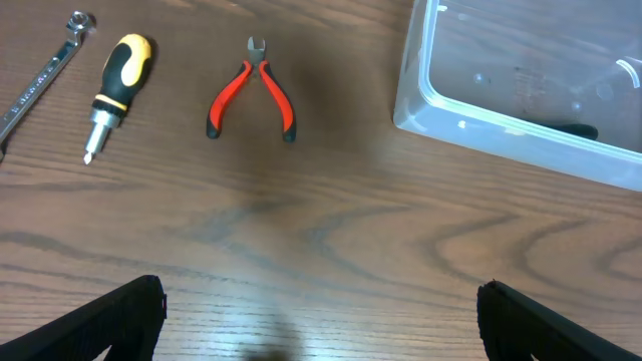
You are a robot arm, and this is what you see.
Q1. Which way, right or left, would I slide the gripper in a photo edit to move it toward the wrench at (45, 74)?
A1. left

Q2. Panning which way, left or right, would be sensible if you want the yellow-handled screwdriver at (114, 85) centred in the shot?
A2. left

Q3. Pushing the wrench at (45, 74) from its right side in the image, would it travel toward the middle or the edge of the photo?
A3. the edge

